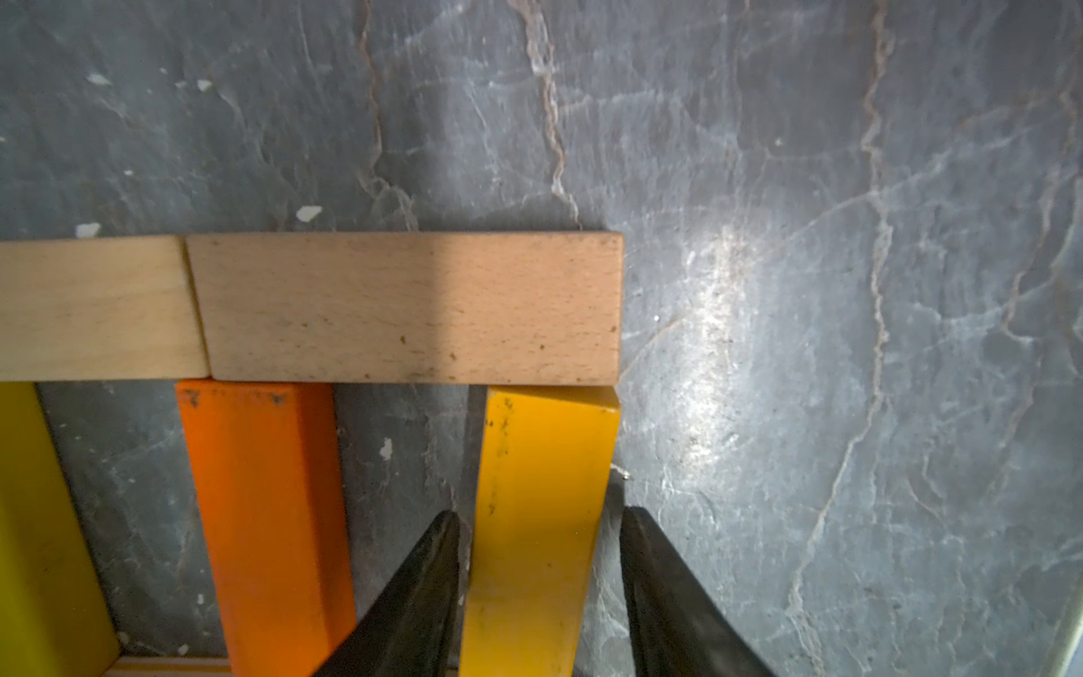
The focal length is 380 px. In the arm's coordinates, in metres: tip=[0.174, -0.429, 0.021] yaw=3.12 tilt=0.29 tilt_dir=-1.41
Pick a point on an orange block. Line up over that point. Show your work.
Orange block: pixel (263, 497)
Spot straight below the gripper: (540, 537)
Error right in the image: about -0.065 m
Error up in the image: about 0.014 m
Image right, in the arm's axes = (cos(yaw), sin(yaw)) = (cos(3.12), sin(3.12)) = (-1.000, 0.022)
Image up, in the arm's axes = (-sin(yaw), cos(yaw)) = (-0.022, -1.000)
Move = error right * image right + error up * image up = -0.065 * (-1.000, 0.022) + 0.014 * (-0.022, -1.000) = (0.065, -0.015) m
New position = tip + move = (0.174, -0.429) + (0.065, -0.015) = (0.239, -0.444) m
Length of the move = sqrt(0.065^2 + (-0.015)^2) = 0.067 m
Lined up already (within 0.02 m)? 0.067 >= 0.02, so no
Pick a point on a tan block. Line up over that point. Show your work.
Tan block: pixel (410, 305)
Spot straight below the gripper: (540, 537)
Error right in the image: about -0.026 m
Error up in the image: about 0.056 m
Image right, in the arm's axes = (cos(yaw), sin(yaw)) = (cos(3.12), sin(3.12)) = (-1.000, 0.022)
Image up, in the arm's axes = (-sin(yaw), cos(yaw)) = (-0.022, -1.000)
Move = error right * image right + error up * image up = -0.026 * (-1.000, 0.022) + 0.056 * (-0.022, -1.000) = (0.025, -0.057) m
New position = tip + move = (0.174, -0.429) + (0.025, -0.057) = (0.199, -0.486) m
Length of the move = sqrt(0.025^2 + (-0.057)^2) = 0.062 m
Lined up already (within 0.02 m)? 0.062 >= 0.02, so no
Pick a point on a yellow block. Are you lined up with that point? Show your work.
Yellow block: pixel (545, 446)
Spot straight below the gripper: (540, 537)
Error right in the image: about 0.002 m
Error up in the image: about 0.028 m
Image right, in the arm's axes = (cos(yaw), sin(yaw)) = (cos(3.12), sin(3.12)) = (-1.000, 0.022)
Image up, in the arm's axes = (-sin(yaw), cos(yaw)) = (-0.022, -1.000)
Move = error right * image right + error up * image up = 0.002 * (-1.000, 0.022) + 0.028 * (-0.022, -1.000) = (-0.003, -0.028) m
New position = tip + move = (0.174, -0.429) + (-0.003, -0.028) = (0.171, -0.457) m
Length of the move = sqrt((-0.003)^2 + (-0.028)^2) = 0.028 m
Lined up (within 0.02 m)? 0.028 >= 0.02, so no
